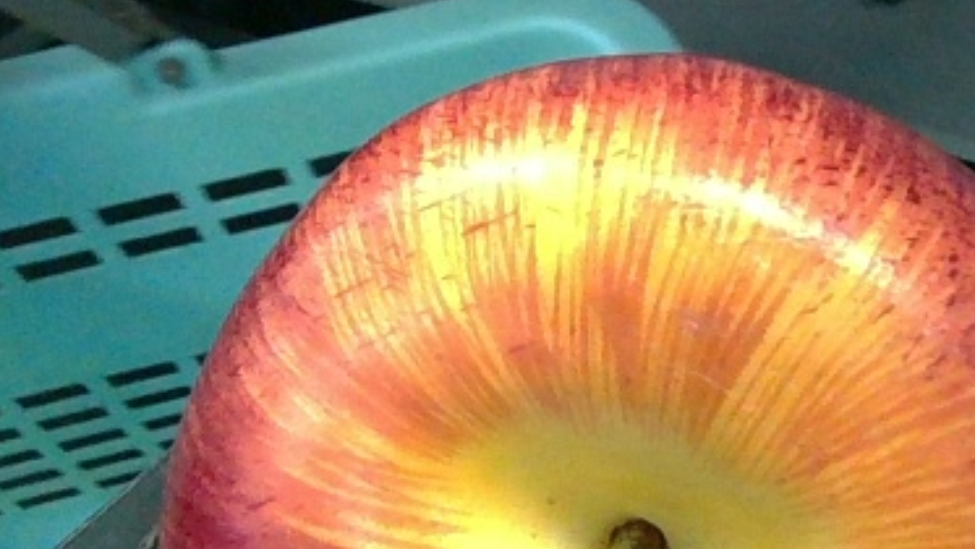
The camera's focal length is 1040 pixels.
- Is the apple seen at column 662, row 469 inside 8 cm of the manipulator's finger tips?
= Yes
